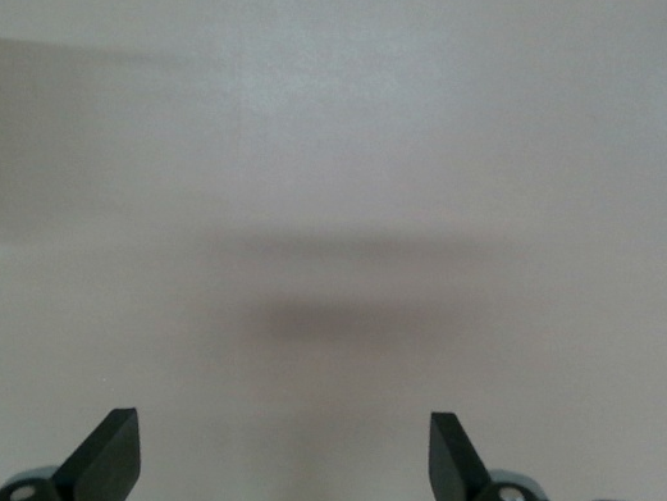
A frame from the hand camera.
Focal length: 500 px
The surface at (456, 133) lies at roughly 52.8 cm from the camera.
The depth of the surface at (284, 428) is 59.8 cm.
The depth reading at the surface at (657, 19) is 50.5 cm.
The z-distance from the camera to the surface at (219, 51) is 50.9 cm.
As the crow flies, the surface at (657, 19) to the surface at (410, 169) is 29.0 cm.
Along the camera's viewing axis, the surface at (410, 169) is 53.5 cm out.
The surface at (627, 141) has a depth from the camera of 53.0 cm.
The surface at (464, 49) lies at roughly 51.0 cm from the camera.
